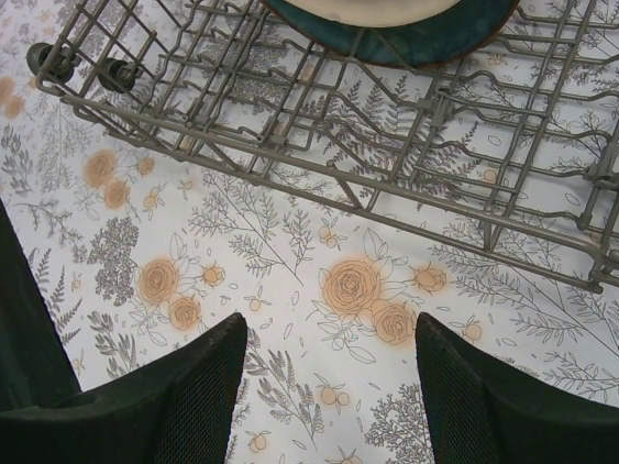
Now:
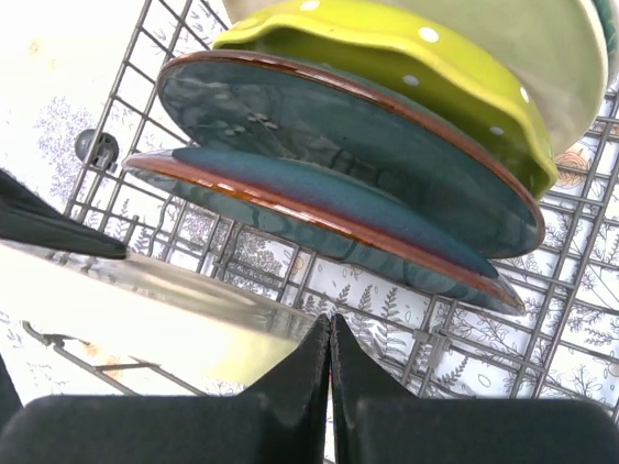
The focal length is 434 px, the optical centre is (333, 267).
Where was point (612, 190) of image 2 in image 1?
out of view
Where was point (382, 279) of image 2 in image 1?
[392, 69]
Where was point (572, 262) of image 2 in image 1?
[575, 27]
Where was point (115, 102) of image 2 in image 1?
out of view
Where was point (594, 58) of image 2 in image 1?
out of view
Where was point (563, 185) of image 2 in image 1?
out of view
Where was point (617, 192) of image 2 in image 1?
out of view
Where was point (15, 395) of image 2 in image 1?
[13, 236]
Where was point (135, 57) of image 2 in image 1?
out of view
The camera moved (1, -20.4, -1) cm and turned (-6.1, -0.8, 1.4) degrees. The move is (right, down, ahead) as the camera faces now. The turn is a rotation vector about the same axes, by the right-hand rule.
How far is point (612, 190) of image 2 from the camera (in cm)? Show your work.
Same point in image 1: out of view, so can't triangulate
Depth: about 28.6 cm
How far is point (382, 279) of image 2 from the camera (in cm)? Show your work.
Same point in image 1: (392, 69)
Lens distortion: small
Without the rotation = (392, 69) rotated by (6.1, 0.8, -1.4) degrees = (396, 8)
Parallax in y = 8 - 279 = -271 px
Pixels from centre = 8 - 267 = -259 px
Depth = (focal length * move down - pixels from centre * move ahead) / parallax = (434 * (-20.4) - (-259) * (-1)) / (-271) = (-8853.6 - 259) / (-271) = -9112.6 / (-271) = 33.6 cm
